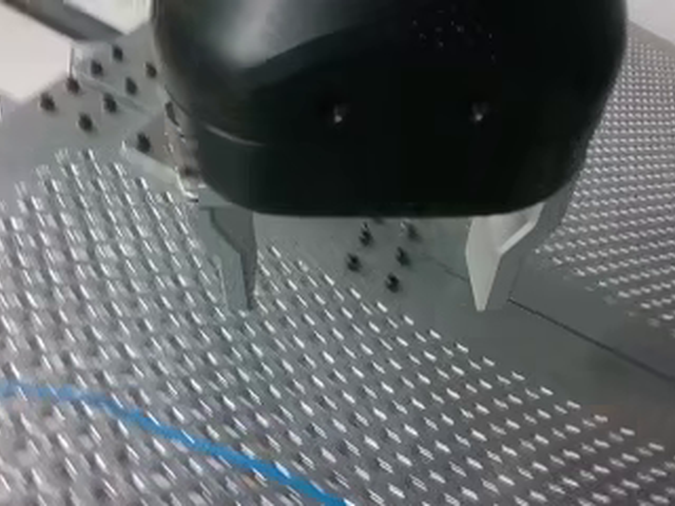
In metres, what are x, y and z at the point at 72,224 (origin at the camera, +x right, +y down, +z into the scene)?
(-0.162, -0.017, 0.389)

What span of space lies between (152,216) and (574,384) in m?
0.31

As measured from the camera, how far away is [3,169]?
39.8 cm

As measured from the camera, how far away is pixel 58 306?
34.8 cm

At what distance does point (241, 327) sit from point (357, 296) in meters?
0.09

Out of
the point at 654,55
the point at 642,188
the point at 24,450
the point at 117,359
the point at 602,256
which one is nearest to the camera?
the point at 24,450

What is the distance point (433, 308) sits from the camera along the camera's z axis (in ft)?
1.47

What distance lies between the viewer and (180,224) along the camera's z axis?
16.49 inches

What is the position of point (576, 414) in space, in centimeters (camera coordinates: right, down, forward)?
(15.7, 10.6, 42.5)

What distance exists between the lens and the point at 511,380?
0.43 meters

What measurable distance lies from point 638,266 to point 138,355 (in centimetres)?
43.5

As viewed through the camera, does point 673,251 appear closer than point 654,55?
Yes

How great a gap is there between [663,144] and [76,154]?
64.3 cm

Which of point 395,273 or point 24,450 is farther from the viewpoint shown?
point 395,273

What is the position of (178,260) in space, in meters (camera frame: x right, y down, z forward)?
(-0.100, 0.005, 0.399)

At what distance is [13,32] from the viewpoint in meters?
0.55

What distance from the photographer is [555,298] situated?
1.645ft

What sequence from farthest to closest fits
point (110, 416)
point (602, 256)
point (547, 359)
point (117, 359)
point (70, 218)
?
1. point (602, 256)
2. point (547, 359)
3. point (70, 218)
4. point (117, 359)
5. point (110, 416)

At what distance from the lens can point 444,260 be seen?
486mm

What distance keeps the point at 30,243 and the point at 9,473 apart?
0.459 feet

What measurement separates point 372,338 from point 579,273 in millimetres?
218

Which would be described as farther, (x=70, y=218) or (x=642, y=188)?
(x=642, y=188)

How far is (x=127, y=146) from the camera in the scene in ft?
1.45
